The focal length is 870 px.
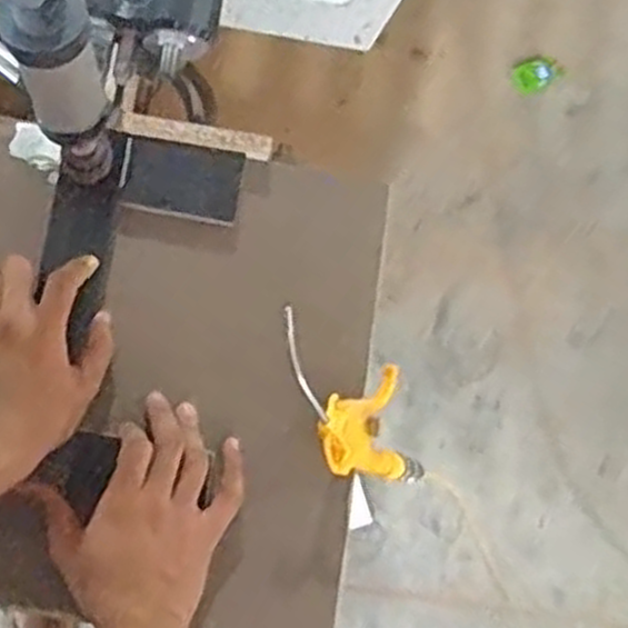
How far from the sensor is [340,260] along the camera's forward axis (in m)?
0.733

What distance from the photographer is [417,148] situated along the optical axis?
164.7cm

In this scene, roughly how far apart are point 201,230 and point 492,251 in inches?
39.47

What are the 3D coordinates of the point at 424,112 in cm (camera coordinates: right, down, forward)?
(20.6, -38.2, 166.0)

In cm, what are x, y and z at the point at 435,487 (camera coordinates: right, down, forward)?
(20.2, 29.3, 159.2)

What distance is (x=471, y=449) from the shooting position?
1.615m

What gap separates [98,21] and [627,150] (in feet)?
4.178

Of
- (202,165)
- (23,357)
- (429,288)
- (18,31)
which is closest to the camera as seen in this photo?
(18,31)

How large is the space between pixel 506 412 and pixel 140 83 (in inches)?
43.87

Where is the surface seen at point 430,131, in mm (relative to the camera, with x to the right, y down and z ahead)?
(217, -345, 1656)

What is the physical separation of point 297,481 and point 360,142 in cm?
102.7

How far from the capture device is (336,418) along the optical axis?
0.662 meters

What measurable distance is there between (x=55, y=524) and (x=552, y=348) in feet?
3.803

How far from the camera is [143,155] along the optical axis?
693 mm

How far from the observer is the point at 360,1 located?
104.9cm

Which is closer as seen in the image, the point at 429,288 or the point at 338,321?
the point at 338,321

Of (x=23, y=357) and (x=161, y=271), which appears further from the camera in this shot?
(x=161, y=271)

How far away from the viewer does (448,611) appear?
1597mm

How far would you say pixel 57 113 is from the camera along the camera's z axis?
0.539 metres

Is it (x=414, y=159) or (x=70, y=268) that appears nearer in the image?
(x=70, y=268)

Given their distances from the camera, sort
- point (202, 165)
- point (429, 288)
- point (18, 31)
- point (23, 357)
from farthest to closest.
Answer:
1. point (429, 288)
2. point (202, 165)
3. point (23, 357)
4. point (18, 31)

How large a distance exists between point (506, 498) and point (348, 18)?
924 millimetres

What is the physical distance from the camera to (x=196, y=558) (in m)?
0.668
